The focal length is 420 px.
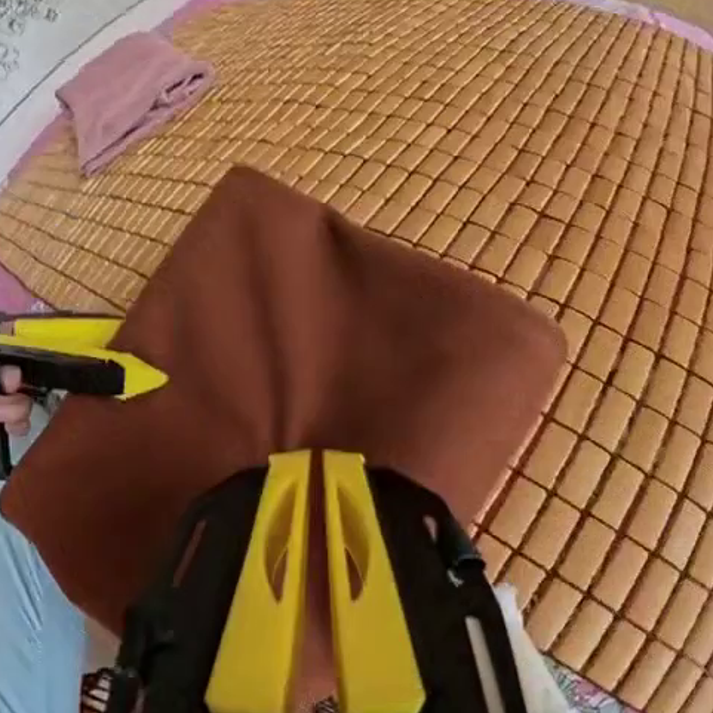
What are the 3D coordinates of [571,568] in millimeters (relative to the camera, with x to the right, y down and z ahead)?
(125, 112, 199)

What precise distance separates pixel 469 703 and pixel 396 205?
0.324m

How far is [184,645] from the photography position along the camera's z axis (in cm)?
5.5

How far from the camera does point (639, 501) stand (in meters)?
0.205

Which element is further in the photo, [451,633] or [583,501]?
[583,501]

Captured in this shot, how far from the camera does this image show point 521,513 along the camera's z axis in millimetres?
220

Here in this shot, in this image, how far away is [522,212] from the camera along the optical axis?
30.5cm

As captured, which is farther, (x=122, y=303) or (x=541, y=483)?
(x=122, y=303)

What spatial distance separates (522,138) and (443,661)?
1.301ft

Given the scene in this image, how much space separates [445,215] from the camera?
1.017 feet

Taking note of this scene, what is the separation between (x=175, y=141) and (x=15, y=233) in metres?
0.354

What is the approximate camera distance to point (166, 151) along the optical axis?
479mm

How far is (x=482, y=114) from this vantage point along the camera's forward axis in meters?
0.362

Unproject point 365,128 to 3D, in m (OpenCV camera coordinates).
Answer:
(0.012, -0.222, 0.384)

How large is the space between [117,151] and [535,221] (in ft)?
1.842

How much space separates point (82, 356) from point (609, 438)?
0.993ft

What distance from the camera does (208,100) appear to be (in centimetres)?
52.4

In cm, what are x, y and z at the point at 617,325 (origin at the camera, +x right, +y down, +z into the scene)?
(17.6, -2.9, 25.7)

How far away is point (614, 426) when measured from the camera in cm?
22.9

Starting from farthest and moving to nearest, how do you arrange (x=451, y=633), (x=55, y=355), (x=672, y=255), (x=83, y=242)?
(x=83, y=242) → (x=672, y=255) → (x=55, y=355) → (x=451, y=633)

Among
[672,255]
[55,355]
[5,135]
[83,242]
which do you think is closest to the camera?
[55,355]

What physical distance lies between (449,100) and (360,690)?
461 mm

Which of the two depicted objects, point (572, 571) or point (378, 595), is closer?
point (378, 595)
